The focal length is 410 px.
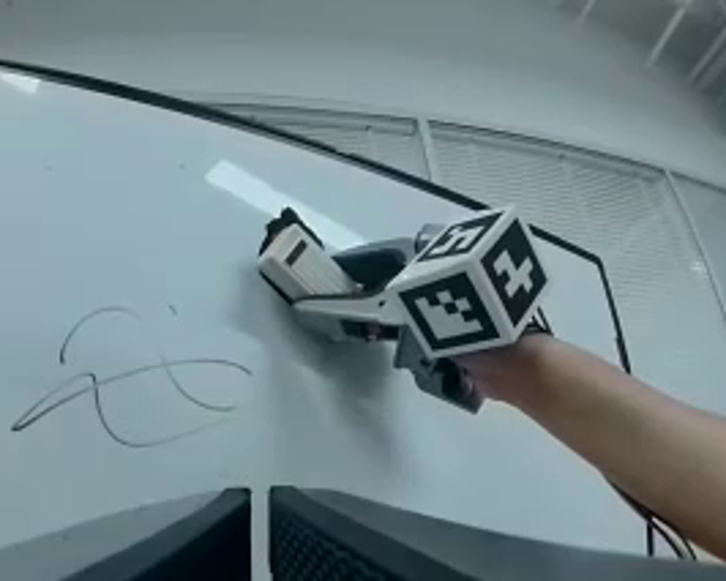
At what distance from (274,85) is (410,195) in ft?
3.14

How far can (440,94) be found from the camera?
144.6cm

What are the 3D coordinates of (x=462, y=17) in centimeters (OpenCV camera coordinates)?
(50.2, -122.8, 172.4)

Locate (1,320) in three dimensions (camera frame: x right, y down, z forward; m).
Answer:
(-0.287, 0.025, 0.250)

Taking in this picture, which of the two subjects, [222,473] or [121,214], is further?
[121,214]

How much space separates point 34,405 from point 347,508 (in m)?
0.29

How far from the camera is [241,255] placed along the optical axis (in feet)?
1.31

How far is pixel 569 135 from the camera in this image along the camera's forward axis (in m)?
1.54

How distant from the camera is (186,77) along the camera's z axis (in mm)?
1220

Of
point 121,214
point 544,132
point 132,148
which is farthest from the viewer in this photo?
point 544,132

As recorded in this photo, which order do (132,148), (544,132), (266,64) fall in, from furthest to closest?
(544,132) > (266,64) > (132,148)

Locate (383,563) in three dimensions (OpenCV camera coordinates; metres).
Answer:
(0.006, 0.050, 0.069)

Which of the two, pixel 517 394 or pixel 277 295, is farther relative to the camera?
pixel 277 295

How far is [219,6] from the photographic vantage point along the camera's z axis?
1416 mm

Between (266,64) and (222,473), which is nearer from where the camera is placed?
(222,473)

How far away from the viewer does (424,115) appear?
133.2 cm

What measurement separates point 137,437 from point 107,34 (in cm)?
166.9

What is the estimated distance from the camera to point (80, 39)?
1198 mm

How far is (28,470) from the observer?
224 millimetres

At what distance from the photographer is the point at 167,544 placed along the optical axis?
2.63 inches

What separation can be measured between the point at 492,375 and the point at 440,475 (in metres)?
0.18

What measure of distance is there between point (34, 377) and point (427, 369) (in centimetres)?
30.9

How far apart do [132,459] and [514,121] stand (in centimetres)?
160.7
